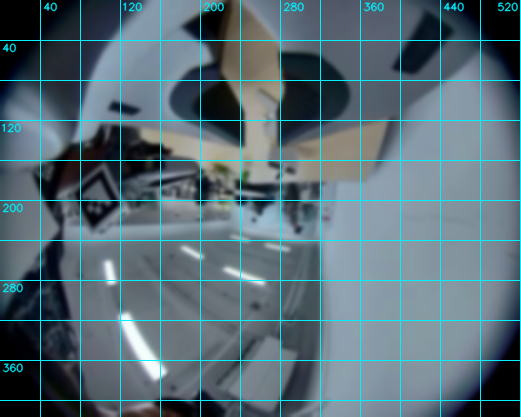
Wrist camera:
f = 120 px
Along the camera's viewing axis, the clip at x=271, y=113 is 0.27 meters out.
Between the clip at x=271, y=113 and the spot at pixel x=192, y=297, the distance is 4.06 meters.
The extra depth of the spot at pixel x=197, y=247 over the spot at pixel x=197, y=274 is 1.41 meters.
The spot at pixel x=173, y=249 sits 4.50 meters from the camera.
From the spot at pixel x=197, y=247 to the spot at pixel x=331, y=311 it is 5.60 meters.
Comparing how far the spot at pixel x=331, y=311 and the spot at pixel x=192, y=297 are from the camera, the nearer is the spot at pixel x=331, y=311.
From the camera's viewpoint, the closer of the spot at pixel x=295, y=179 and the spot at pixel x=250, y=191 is the spot at pixel x=295, y=179.
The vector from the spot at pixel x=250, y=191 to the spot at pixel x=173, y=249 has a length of 4.72 meters.
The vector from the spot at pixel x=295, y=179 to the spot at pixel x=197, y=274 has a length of 4.59 meters.
